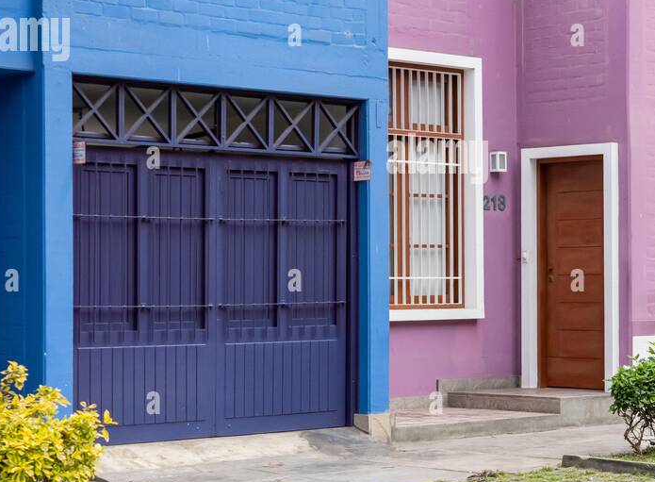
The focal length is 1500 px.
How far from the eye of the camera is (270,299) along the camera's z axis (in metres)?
13.4

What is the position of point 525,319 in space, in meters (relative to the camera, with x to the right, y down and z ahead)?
(2.24, 0.89, 16.96)

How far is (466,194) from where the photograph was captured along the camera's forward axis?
1653 cm

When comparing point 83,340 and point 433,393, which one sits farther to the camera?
point 433,393

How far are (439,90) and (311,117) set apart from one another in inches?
124

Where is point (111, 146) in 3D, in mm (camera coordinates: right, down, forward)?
(-1746, -766, 12355)

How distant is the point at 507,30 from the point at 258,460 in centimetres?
661

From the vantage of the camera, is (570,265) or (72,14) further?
(570,265)

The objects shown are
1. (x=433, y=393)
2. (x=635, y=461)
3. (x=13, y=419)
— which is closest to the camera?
(x=13, y=419)

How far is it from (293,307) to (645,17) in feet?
18.4

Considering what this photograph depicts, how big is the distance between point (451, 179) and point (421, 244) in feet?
2.79

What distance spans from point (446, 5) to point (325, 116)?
3.24m

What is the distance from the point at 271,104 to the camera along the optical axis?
43.7ft

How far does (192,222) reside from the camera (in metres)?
12.9

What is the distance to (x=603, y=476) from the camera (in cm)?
1165

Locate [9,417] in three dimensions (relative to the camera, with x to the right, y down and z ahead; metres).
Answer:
(-1.67, 0.93, 8.13)

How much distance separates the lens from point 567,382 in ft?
55.0

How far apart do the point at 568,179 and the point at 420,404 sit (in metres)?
3.12

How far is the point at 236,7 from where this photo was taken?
12.9m

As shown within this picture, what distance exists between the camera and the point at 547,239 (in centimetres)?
1712

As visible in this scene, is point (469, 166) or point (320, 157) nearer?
point (320, 157)

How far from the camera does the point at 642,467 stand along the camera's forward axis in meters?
11.7

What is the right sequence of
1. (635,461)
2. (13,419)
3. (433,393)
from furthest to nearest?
(433,393) > (635,461) > (13,419)
